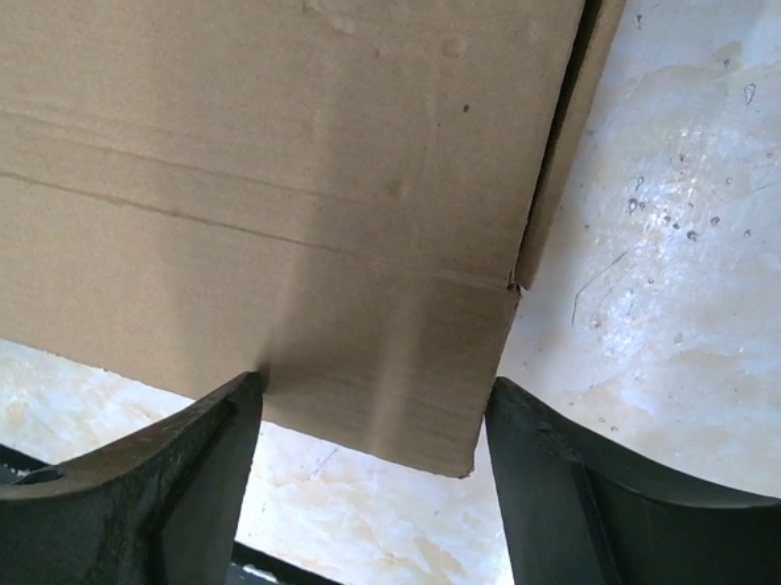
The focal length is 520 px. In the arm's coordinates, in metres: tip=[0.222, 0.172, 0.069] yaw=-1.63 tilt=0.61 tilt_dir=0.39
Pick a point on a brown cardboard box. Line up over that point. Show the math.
Brown cardboard box: pixel (212, 190)
Going straight down, the gripper lands at: (367, 391)
Gap right in the image ≈ -0.038 m
Gap up in the image ≈ 0.056 m
Image right, in the arm's axes = (cos(yaw), sin(yaw)) = (cos(-1.63), sin(-1.63)) = (-0.059, -0.998)
Image up, in the arm's axes = (-sin(yaw), cos(yaw)) = (0.998, -0.059)
Move = gap right · image right + gap up · image up = -0.038 · (-0.059, -0.998) + 0.056 · (0.998, -0.059) = (0.058, 0.035) m
New position = tip + move = (0.222, 0.172) + (0.058, 0.035) = (0.280, 0.207) m
Length of the move = √(0.058² + 0.035²) = 0.068 m
Lined up to begin with (within 0.02 m)? 0.068 ≥ 0.02, so no
